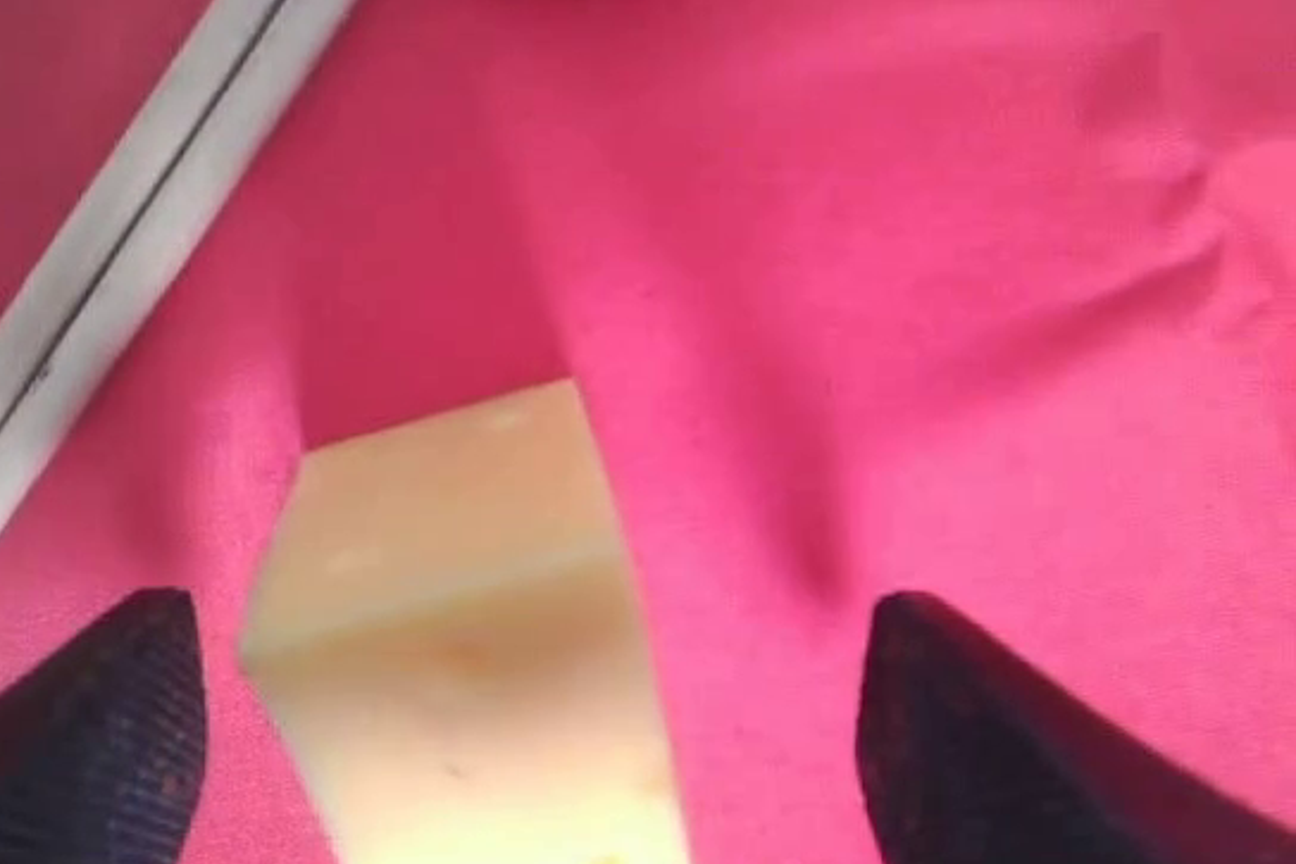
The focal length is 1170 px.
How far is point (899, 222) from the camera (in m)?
0.140
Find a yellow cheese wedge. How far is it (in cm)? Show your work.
Pixel: (446, 655)
Edge pixels: (294, 754), (649, 669)
Apparent size = sqrt((649 - 294)^2 + (754 - 669)^2) = 365 px
Real size: about 3.0 cm
Distance = focal length * real size / apparent size = 1170 * 3.0 / 365 = 9.6 cm
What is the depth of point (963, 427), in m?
0.137
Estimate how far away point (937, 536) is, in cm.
13.7
